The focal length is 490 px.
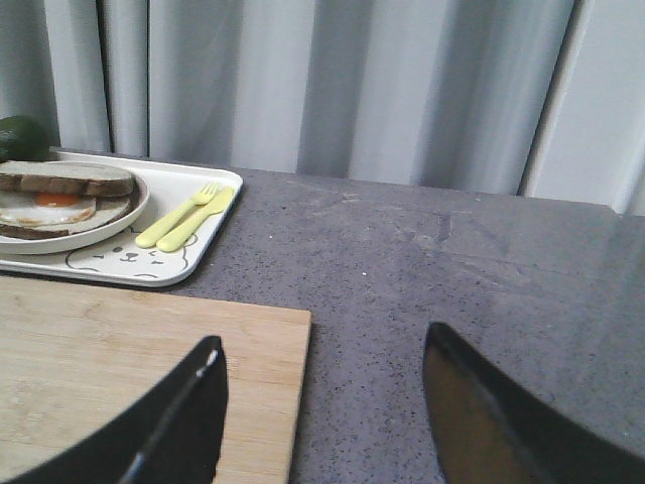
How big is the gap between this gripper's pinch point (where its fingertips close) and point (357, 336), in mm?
309

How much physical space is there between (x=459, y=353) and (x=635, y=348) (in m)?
0.43

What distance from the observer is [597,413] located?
36.6 centimetres

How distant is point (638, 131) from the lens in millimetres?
656

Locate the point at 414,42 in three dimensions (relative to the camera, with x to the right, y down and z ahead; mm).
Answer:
(125, -245, 652)

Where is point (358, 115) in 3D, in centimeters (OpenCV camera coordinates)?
(5.6, -16.4, 70.9)

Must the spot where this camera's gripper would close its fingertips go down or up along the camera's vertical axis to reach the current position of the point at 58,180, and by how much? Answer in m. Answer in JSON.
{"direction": "up", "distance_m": 0.082}

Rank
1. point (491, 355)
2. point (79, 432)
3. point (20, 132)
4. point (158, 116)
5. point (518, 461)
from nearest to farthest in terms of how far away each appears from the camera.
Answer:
point (518, 461) → point (79, 432) → point (491, 355) → point (20, 132) → point (158, 116)

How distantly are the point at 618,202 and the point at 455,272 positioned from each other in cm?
33.3

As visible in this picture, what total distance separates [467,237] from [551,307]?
136 mm

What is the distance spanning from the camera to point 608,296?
504 millimetres

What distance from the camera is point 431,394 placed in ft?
0.35

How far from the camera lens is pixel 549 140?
0.68m

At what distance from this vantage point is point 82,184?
509 mm

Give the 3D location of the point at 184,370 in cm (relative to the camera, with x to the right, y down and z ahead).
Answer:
(-2.5, 2.6, 9.4)

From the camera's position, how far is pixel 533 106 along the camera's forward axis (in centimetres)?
67.2

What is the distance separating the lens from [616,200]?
2.285 ft

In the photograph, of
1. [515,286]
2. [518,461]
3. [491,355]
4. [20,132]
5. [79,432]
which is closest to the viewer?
[518,461]

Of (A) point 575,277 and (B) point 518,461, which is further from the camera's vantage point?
(A) point 575,277

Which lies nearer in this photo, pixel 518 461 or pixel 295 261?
pixel 518 461

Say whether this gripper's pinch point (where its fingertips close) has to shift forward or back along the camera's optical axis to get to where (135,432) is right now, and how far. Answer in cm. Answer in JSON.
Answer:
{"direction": "back", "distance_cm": 4.2}

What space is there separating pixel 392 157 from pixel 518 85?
7.48 inches

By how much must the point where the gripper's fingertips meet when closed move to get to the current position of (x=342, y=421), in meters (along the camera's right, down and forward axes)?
(0.013, 0.099, 0.224)

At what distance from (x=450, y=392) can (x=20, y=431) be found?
0.30 meters

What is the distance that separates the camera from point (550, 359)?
0.41 metres

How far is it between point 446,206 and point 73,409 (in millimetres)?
502

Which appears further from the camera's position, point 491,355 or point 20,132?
point 20,132
